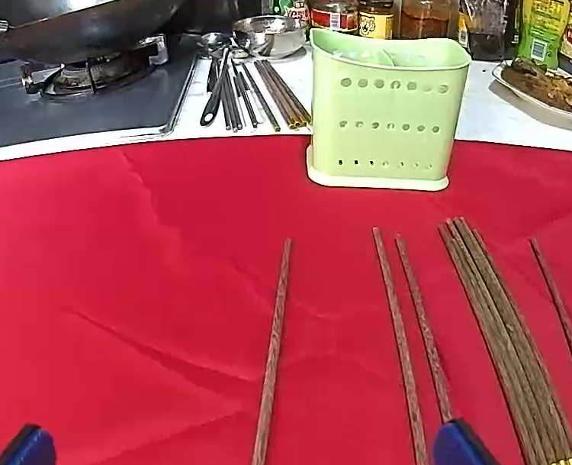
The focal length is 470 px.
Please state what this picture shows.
The picture shows a kitchen work area with chopsticks laid on a red surface, a perforated utensil holder, and a stove behind them.
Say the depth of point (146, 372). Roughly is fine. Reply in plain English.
The range from the camera to point (146, 372) is 29 cm.
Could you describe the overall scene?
Several brown chopsticks lie on a red cloth in the foreground, some apart and some grouped together, with a light green holder standing behind them. On the white counter at the back are more utensils, a metal bowl, jars, and packets, with a dark pan on a stove to the left and a plate of food to the right. Parts of blue gripper tips are visible along the bottom edge.
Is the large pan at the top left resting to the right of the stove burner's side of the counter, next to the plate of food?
No, the large pan is over the stove at the top left, whereas the plate of food is at the far right.
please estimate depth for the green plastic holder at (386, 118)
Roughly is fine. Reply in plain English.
From where the picture was taken, the green plastic holder at (386, 118) is about 41 cm away.
